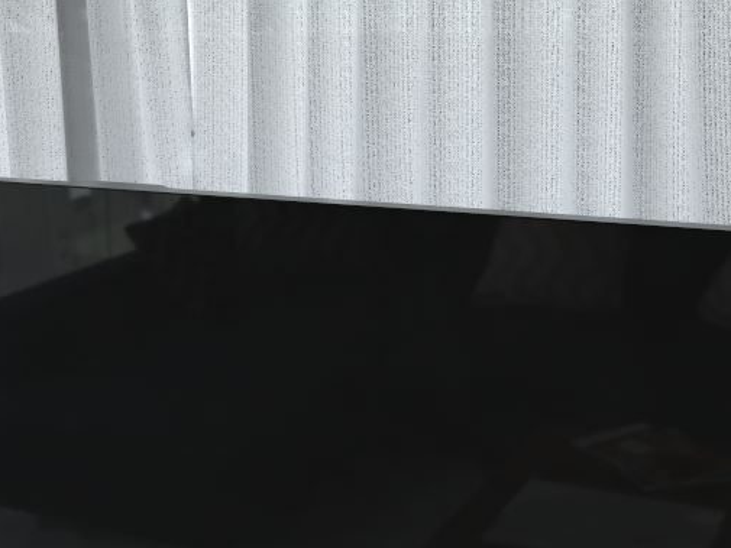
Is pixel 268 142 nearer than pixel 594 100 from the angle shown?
No

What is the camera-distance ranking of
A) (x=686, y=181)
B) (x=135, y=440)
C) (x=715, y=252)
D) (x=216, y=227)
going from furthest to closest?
1. (x=686, y=181)
2. (x=135, y=440)
3. (x=216, y=227)
4. (x=715, y=252)

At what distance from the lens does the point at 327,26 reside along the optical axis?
93.9 inches

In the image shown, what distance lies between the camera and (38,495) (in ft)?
3.60

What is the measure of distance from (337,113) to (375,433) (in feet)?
5.12

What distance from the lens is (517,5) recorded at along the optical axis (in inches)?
86.2

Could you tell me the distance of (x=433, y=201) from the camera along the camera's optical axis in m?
2.35

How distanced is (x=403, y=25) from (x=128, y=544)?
1.46 metres

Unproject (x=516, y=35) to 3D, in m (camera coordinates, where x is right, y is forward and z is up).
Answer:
(0.26, 2.20, 0.41)

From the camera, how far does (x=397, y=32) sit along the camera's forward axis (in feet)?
7.63

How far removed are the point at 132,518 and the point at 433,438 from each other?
289 millimetres

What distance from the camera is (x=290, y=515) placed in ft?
3.25

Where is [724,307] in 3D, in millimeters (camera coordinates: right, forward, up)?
(223, 814, -20)

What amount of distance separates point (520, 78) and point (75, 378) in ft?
4.41

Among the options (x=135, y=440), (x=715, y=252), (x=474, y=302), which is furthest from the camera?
(x=135, y=440)

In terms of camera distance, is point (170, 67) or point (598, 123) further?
point (170, 67)

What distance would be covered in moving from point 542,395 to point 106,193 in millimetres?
374

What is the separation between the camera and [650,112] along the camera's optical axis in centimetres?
213

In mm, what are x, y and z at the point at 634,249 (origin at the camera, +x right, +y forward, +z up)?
(172, 829, 16)

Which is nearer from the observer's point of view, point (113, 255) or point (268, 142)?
point (113, 255)

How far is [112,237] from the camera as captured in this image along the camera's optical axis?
1.00 m

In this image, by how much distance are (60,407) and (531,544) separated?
1.35 ft

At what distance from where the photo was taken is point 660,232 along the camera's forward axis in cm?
82
